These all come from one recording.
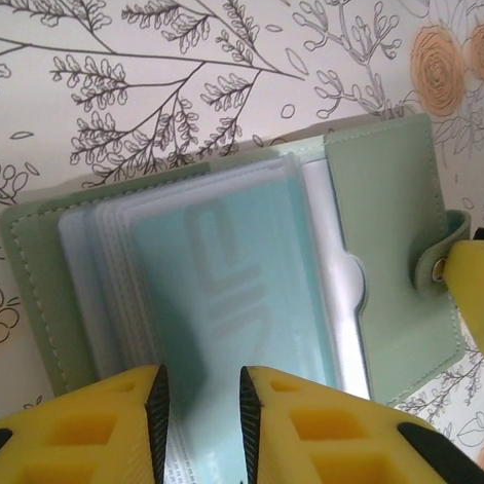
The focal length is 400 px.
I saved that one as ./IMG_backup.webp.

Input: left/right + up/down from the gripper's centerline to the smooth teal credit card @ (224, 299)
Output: right by 6 mm and up by 8 mm
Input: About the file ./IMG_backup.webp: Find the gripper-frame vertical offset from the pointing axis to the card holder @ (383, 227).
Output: up by 11 mm
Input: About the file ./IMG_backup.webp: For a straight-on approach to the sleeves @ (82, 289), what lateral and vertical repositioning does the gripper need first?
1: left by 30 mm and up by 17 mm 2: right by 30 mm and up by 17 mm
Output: 1
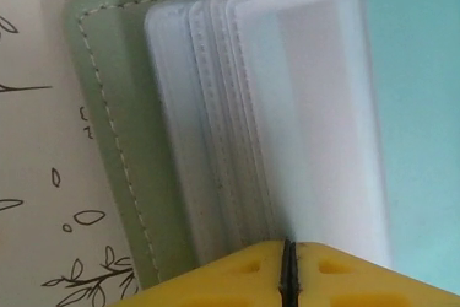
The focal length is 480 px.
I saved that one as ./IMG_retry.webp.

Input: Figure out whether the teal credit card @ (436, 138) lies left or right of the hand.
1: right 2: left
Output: 1
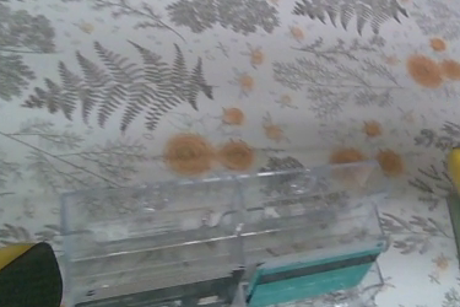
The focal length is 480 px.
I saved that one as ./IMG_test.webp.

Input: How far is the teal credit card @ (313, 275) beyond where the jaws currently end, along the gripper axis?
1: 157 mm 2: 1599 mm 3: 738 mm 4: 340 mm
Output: 1
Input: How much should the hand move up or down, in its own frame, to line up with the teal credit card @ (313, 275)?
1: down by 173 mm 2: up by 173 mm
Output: 1
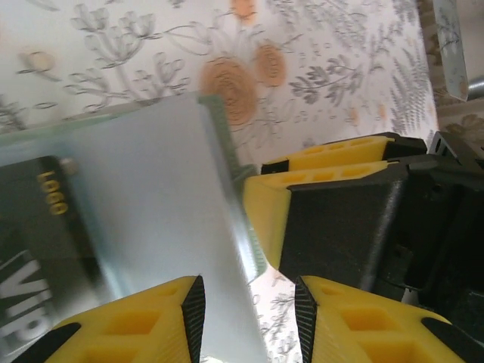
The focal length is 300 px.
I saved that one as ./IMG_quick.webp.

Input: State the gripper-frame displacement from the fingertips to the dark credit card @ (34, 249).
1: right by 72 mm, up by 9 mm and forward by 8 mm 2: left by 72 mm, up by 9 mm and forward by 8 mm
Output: 2
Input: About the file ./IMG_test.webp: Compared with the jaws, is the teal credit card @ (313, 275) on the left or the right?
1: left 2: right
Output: 2
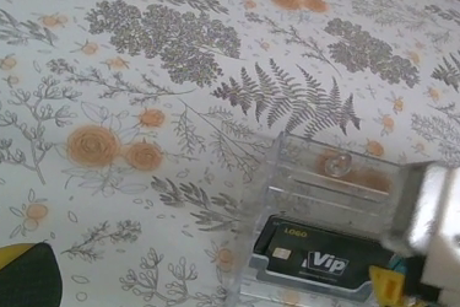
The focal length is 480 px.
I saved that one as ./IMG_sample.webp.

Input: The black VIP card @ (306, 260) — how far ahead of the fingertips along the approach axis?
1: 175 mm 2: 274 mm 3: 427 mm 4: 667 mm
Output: 1
